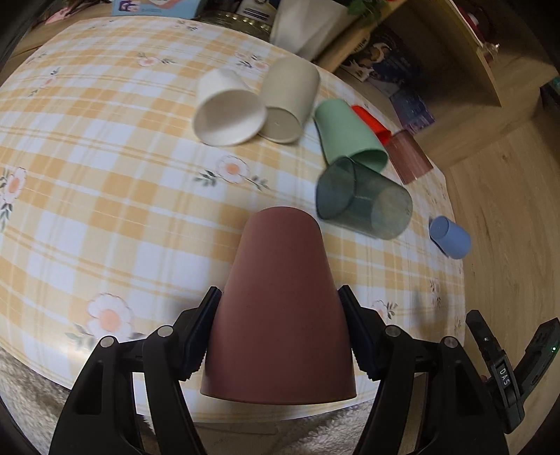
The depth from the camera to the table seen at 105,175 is 13.1 centimeters.
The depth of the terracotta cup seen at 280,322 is 7.5 centimeters.
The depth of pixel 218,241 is 16.5 centimeters.
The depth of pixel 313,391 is 5.7 centimeters.
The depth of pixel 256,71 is 26.3 centimeters.
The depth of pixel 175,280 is 14.0 centimeters.
